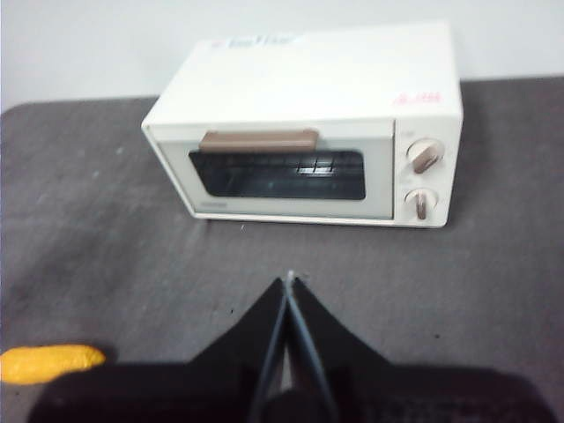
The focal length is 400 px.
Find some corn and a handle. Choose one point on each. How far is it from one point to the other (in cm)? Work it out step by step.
Corn: at (26, 365), depth: about 46.3 cm
Handle: at (269, 141), depth: about 42.5 cm
Difference across the image: about 38.1 cm
Depth difference = 46.3 - 42.5 = 3.8 cm
Straight-line distance = sqrt(difference across the image^2 + depth difference^2) = sqrt(38.1^2 + 3.8^2) = 38.3 cm
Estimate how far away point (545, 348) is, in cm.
41.4
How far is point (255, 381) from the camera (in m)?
0.072
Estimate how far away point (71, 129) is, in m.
0.876
